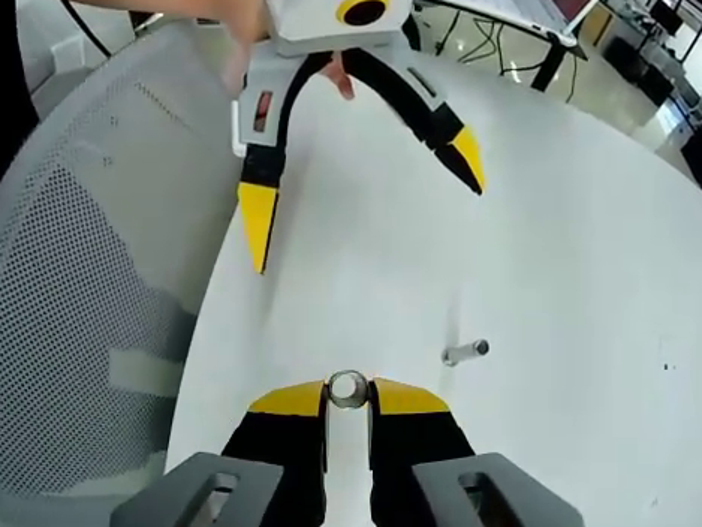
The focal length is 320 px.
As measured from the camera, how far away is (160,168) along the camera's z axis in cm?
22.4

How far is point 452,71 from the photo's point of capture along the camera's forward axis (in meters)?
0.435

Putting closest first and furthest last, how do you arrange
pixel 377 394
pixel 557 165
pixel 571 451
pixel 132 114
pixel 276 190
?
1. pixel 377 394
2. pixel 276 190
3. pixel 132 114
4. pixel 571 451
5. pixel 557 165

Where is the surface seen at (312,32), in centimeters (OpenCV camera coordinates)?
(-1.8, -11.5, 12.7)

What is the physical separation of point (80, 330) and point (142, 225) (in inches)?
3.94

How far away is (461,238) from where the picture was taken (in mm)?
299

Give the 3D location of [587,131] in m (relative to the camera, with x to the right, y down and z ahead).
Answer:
(0.447, -0.238, 0.433)

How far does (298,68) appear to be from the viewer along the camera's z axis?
15.1cm

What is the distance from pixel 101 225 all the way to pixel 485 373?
331 millimetres

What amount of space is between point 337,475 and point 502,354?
17.3 centimetres

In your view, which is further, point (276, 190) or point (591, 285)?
point (591, 285)

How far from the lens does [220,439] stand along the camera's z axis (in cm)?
20.4

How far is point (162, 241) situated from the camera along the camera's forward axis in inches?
9.30

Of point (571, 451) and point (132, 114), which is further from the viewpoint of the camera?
point (571, 451)

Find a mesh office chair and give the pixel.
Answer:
(71, 297)

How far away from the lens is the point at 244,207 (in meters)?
0.155

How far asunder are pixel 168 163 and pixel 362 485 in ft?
1.009

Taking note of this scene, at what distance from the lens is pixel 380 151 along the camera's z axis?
0.334 metres
